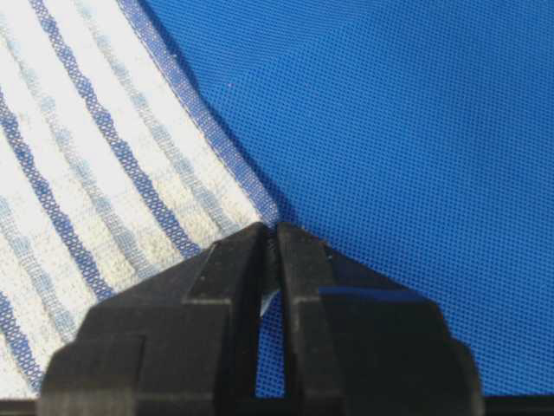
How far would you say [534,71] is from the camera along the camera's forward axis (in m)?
0.188

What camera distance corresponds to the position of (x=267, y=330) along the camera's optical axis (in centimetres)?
17.4

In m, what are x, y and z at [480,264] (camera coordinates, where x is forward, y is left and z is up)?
(0.169, -0.062, -0.015)

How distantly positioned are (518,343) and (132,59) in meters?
0.148

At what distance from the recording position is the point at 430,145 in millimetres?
179

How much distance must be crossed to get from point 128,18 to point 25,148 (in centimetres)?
5.4

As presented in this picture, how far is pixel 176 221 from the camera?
0.574 feet

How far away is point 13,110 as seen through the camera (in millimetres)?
180

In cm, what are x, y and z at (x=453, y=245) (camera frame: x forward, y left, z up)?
(17.0, -5.4, -0.9)

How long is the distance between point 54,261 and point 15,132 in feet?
0.144

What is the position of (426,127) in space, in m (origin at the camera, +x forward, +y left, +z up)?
(0.180, -0.049, 0.028)

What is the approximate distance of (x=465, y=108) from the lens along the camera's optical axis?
183 millimetres

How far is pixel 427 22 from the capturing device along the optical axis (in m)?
0.191

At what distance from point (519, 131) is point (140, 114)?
122 millimetres

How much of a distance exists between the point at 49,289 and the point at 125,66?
2.96 inches

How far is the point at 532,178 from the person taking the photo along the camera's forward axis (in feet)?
0.582

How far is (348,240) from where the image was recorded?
173 millimetres

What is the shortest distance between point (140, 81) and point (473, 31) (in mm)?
113
